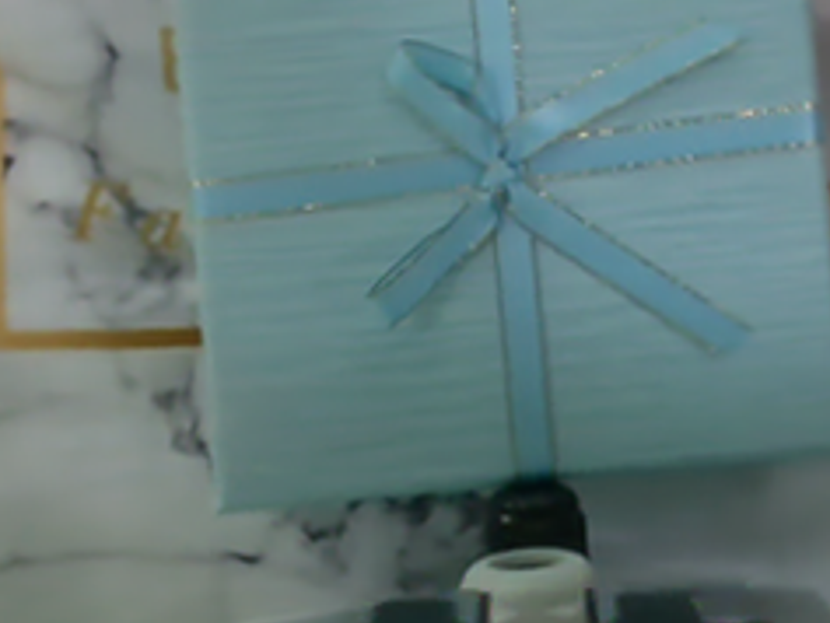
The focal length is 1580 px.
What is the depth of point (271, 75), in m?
0.376
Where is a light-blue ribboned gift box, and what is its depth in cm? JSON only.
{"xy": [499, 26], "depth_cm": 37.5}
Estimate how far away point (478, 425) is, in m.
0.373
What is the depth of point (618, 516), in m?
0.440
